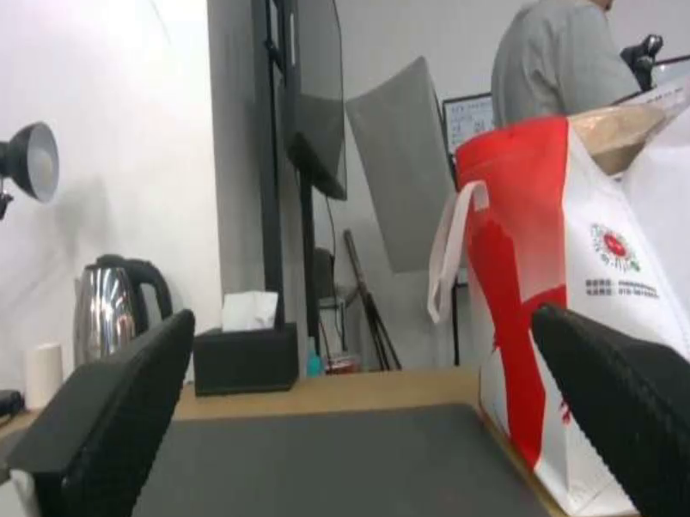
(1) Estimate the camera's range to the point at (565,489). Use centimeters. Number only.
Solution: 38.3
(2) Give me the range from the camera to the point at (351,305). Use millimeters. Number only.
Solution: 3057
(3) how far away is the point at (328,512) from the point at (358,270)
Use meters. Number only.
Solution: 2.541
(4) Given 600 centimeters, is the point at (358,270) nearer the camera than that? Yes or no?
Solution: Yes.
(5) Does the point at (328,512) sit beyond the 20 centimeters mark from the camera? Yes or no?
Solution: Yes.
